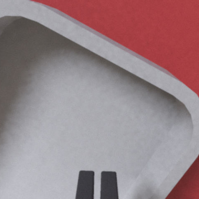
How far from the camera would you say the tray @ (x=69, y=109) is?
0.141 m
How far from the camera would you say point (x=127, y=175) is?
0.155 m
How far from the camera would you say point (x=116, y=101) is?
0.139 m
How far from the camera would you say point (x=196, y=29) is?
0.128 m
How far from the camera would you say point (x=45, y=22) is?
0.101 m
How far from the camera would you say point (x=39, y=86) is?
0.137 m
